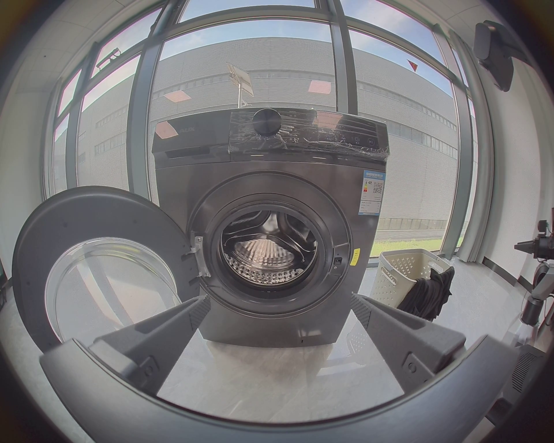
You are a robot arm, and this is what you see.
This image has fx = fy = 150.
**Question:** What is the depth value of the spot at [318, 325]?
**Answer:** Approx. 48.1 cm

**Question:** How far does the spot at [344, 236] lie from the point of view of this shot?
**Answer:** Approx. 37.6 cm

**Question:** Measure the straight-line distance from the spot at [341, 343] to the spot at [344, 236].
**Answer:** Approx. 56.7 cm

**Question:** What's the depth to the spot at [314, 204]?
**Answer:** Approx. 35.2 cm

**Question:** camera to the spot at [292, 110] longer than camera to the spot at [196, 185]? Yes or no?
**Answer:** No

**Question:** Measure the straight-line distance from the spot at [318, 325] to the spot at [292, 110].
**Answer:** Approx. 67.6 cm

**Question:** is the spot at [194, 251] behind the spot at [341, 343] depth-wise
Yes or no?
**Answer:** No

